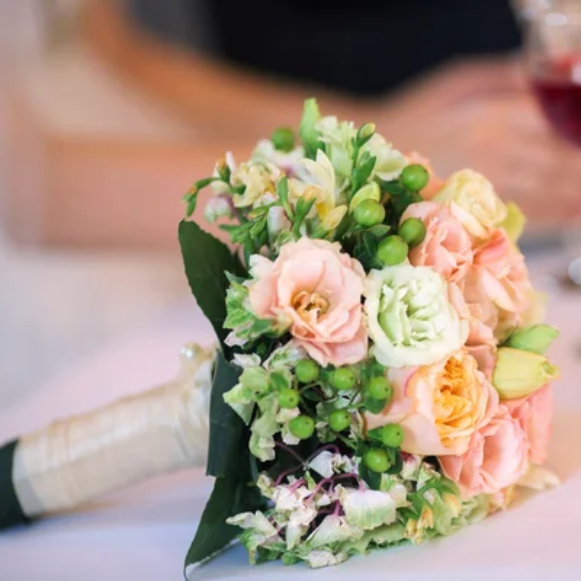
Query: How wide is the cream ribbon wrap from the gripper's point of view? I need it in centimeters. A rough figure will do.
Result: approximately 3 cm
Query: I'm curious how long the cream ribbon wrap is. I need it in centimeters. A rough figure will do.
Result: approximately 9 cm
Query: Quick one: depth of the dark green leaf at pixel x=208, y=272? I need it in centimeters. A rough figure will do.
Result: approximately 60 cm
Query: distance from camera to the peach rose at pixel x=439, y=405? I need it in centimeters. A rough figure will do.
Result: approximately 58 cm
